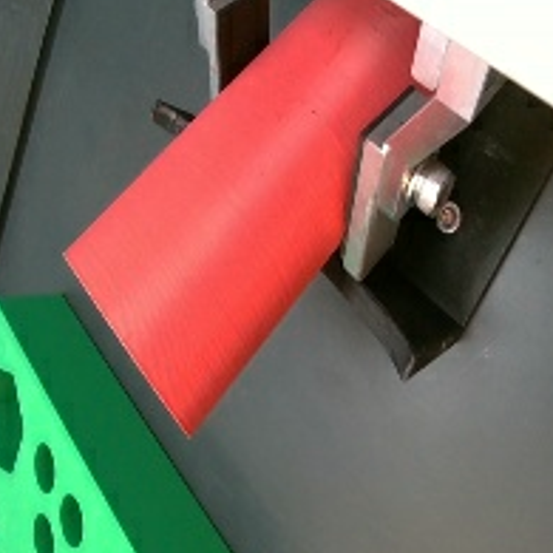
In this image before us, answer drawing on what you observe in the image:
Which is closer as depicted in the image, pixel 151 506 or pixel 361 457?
pixel 361 457

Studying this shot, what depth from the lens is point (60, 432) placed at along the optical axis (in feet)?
0.814

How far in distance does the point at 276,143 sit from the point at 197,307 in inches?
1.57

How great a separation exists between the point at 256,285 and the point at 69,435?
17.7 centimetres

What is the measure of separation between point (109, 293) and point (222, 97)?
0.059 meters

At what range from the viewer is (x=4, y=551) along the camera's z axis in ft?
0.925

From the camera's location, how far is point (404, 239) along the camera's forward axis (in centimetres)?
18.7

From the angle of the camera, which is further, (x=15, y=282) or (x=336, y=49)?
(x=15, y=282)

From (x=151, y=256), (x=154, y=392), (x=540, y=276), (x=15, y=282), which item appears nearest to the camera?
(x=151, y=256)

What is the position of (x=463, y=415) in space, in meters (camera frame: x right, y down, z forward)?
(0.076, 0.042, 0.182)

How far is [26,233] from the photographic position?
0.358 meters

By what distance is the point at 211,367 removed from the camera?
11.8 centimetres

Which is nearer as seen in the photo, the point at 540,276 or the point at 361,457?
the point at 540,276

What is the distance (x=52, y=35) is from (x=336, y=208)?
12.12 inches

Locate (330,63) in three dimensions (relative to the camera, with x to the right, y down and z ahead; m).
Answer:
(0.016, -0.047, 0.129)

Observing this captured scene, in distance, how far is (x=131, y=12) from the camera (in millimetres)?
288

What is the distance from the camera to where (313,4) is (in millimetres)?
146

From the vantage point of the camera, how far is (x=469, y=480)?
18.1 centimetres

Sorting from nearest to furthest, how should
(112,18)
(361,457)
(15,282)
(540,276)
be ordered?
(540,276)
(361,457)
(112,18)
(15,282)

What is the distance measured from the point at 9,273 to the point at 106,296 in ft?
1.053

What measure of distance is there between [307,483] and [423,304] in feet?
0.313

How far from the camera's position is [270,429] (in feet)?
0.763

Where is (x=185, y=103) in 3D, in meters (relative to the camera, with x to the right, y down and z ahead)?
(-0.054, -0.078, 0.263)
